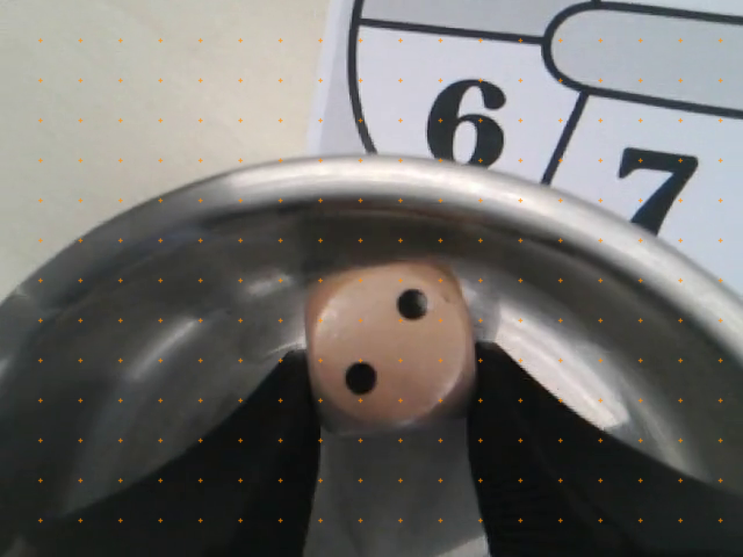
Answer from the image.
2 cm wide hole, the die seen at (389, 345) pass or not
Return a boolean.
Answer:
false
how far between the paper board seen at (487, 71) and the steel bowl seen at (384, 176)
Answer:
5.9 cm
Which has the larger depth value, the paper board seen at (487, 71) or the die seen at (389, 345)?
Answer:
the paper board
